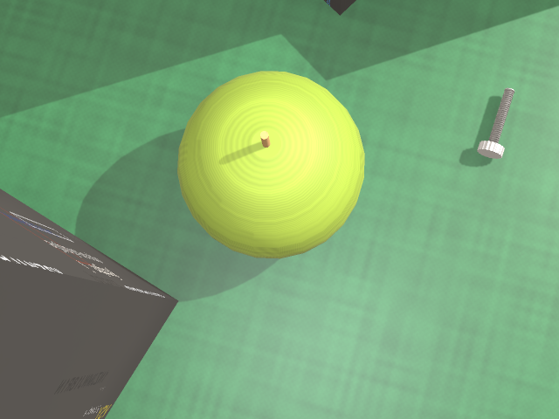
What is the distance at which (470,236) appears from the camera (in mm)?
280

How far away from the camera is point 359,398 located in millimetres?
271

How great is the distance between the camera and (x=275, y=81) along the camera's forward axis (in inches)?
9.38

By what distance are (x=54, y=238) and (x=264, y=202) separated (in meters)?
0.064

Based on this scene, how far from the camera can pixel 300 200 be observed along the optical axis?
22.9cm

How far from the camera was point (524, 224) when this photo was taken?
0.279m

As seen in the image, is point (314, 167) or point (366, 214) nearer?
point (314, 167)

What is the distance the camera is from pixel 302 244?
0.793 feet

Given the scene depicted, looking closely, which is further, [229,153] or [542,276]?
[542,276]

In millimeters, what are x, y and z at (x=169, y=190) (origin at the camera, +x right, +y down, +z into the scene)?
(-43, -7, 287)

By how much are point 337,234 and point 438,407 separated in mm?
74

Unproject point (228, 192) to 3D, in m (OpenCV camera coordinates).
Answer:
(-0.016, -0.005, 0.229)

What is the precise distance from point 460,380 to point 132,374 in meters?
0.123

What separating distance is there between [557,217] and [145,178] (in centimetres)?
16.1

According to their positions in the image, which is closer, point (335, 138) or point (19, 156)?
point (335, 138)

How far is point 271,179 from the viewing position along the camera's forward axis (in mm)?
226

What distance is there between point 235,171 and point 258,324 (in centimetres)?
7.5

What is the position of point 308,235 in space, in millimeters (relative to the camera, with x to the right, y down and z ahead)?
(10, 8, 238)

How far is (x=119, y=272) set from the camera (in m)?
0.238

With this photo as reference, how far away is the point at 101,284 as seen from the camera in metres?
0.176

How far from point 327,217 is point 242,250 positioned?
0.031 m
